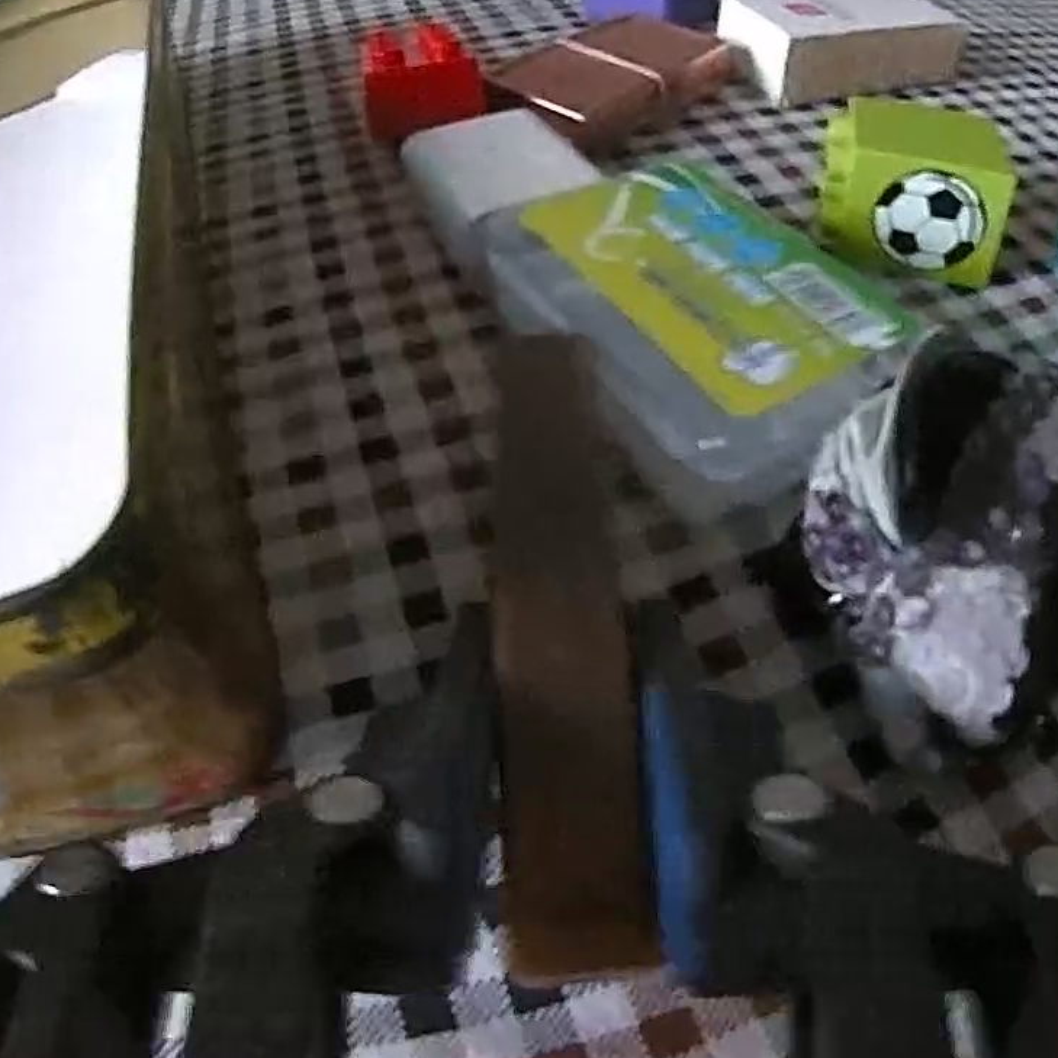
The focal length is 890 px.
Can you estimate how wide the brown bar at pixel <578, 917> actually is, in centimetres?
Approximately 1.7 centimetres
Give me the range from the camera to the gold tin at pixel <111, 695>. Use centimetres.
Approximately 8.6 centimetres
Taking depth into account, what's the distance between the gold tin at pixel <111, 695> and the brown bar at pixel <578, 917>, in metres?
Approximately 0.057 metres
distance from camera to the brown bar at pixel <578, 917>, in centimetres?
Approximately 8.7 centimetres
